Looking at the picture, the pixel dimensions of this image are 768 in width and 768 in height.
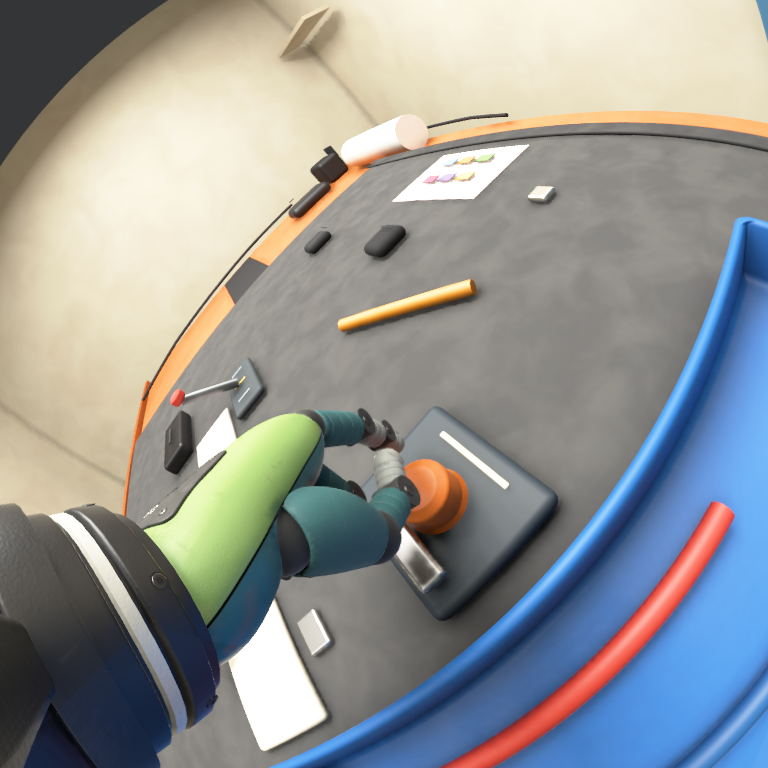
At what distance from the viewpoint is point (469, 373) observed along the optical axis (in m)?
0.272

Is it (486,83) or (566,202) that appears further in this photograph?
(486,83)

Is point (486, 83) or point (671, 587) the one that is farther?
point (486, 83)

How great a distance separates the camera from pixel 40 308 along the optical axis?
1.577 meters

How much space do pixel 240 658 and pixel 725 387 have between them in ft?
1.348

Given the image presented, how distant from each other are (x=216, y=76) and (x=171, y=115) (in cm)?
41.6

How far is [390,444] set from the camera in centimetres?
20.7

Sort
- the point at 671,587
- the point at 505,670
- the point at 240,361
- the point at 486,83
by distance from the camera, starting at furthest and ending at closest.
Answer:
the point at 486,83 > the point at 240,361 > the point at 505,670 > the point at 671,587

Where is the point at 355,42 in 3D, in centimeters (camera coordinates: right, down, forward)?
(-18.1, -217.3, 148.5)

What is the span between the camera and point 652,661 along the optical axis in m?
0.091

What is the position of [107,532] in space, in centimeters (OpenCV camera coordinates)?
(-5.4, 2.9, 5.0)

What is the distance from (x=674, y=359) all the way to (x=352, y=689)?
0.302 m

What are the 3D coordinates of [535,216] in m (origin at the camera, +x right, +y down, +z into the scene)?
(0.164, -0.182, 0.328)

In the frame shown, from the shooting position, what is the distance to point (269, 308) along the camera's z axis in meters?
0.662

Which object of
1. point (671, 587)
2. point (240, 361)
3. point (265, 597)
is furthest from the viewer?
point (240, 361)

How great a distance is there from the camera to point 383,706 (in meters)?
0.156

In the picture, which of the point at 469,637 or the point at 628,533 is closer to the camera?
the point at 628,533

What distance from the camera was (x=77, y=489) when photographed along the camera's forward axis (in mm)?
1838

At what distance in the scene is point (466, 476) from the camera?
20.7 cm

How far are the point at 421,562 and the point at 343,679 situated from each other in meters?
0.117

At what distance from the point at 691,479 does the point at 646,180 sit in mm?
314

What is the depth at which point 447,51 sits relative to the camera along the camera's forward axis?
4.051 ft

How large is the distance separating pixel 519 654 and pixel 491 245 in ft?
1.179
